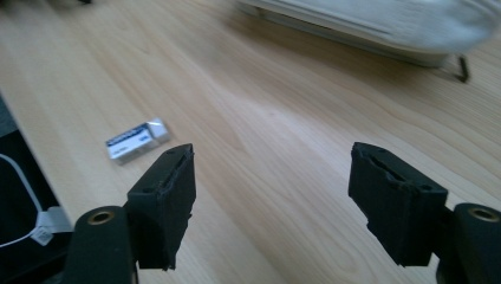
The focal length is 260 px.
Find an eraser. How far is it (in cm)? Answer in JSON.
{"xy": [140, 139], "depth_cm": 18.9}
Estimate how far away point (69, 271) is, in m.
0.050
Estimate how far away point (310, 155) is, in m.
0.190
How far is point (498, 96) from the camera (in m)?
0.210
